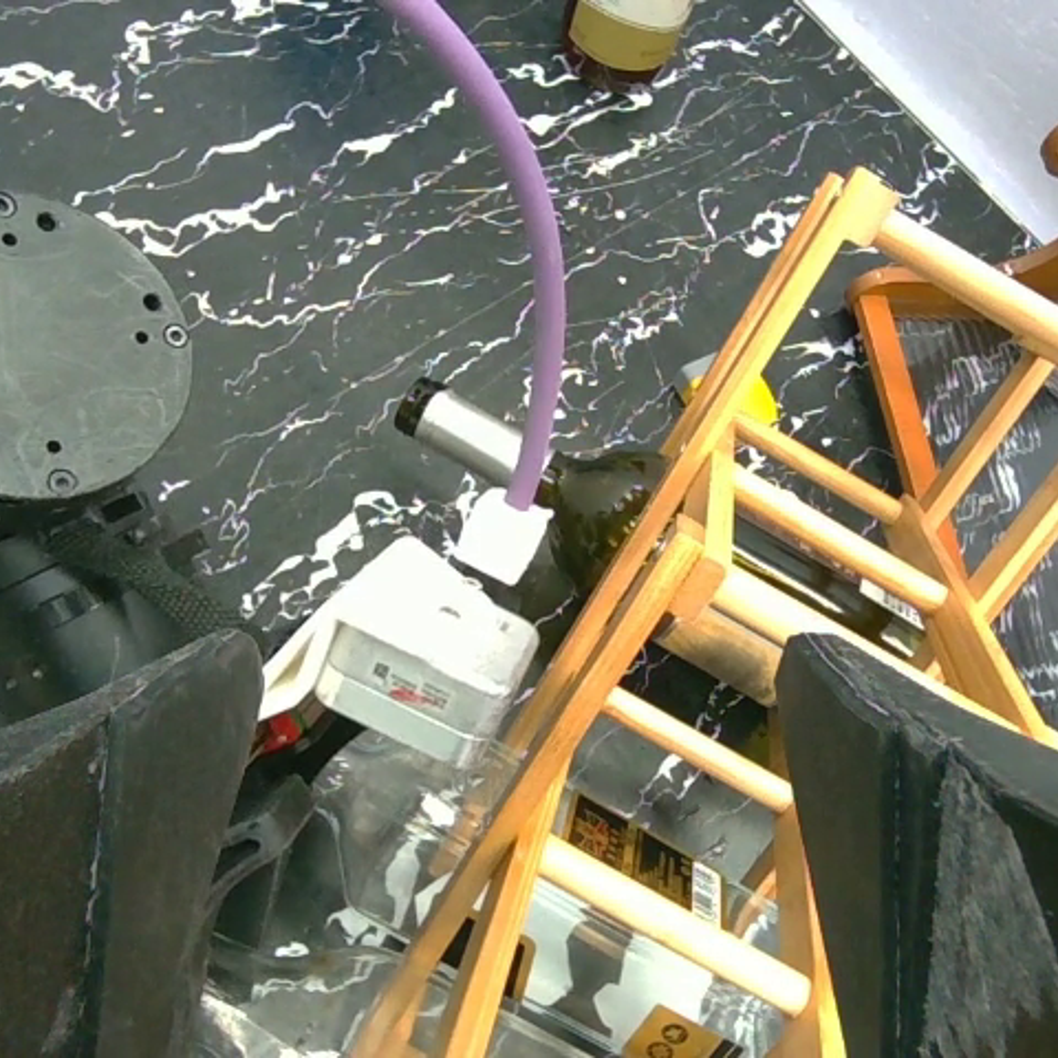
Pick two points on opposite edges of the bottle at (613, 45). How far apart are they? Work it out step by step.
Physical size ≈ 7.0 cm
Edge pixels: (565, 45), (675, 45)
Apparent size = 675 − 565 = 110 px
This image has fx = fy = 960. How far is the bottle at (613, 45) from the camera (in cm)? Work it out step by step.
Distance = focal length × physical size ÷ apparent size = 960 × 7.0 ÷ 110 = 61.1 cm
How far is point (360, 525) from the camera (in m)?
0.48
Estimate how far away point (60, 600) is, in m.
0.23
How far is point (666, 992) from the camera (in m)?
0.36
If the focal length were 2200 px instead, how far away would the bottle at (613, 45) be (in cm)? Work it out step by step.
Distance = focal length × physical size ÷ apparent size = 2200 × 7.0 ÷ 110 = 140.0 cm
